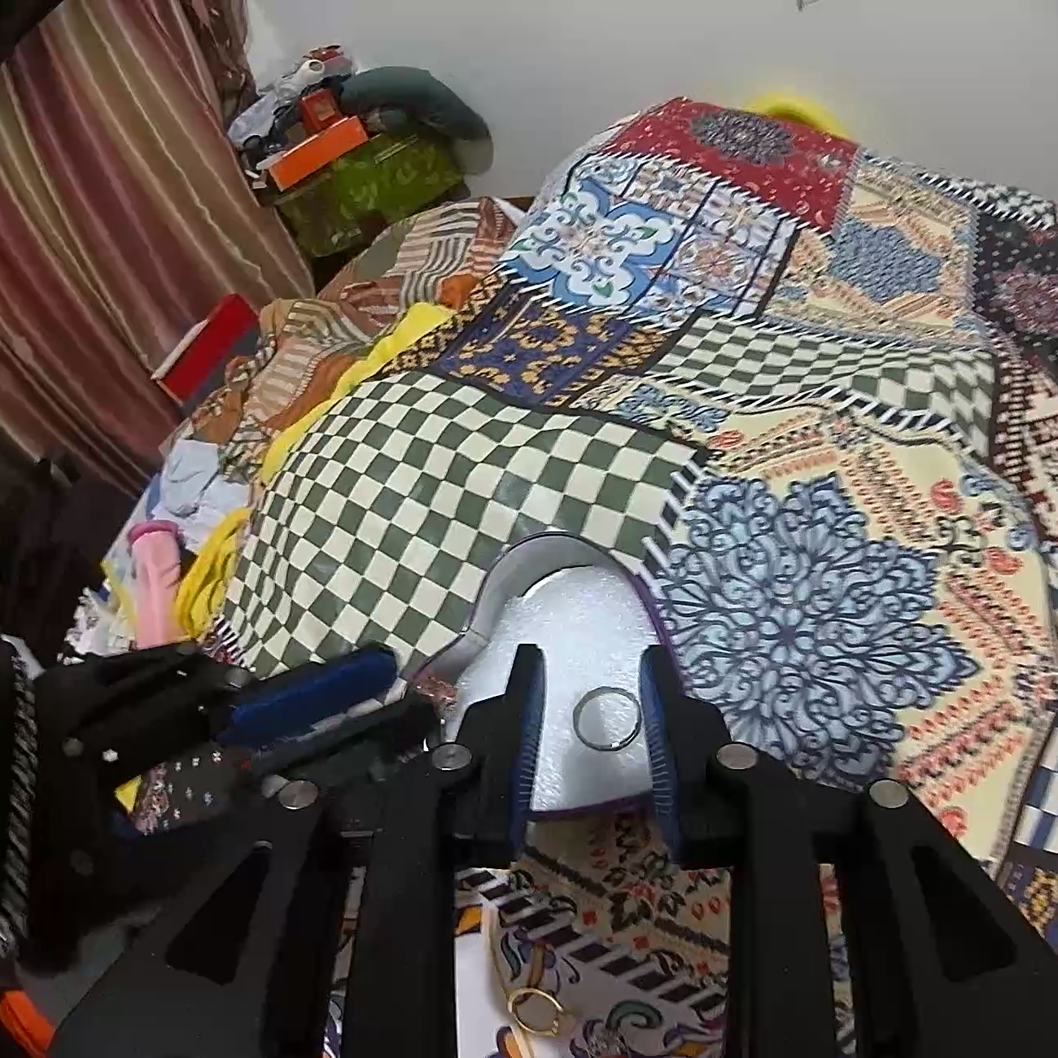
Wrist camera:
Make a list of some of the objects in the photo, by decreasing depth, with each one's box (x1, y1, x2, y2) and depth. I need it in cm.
green box: [275, 133, 462, 256]; 109.2 cm
orange box: [269, 116, 368, 190]; 89.5 cm
red box: [153, 294, 258, 404]; 83.3 cm
yellow cloth: [174, 508, 249, 639]; 48.5 cm
yellow cloth: [258, 302, 453, 484]; 47.1 cm

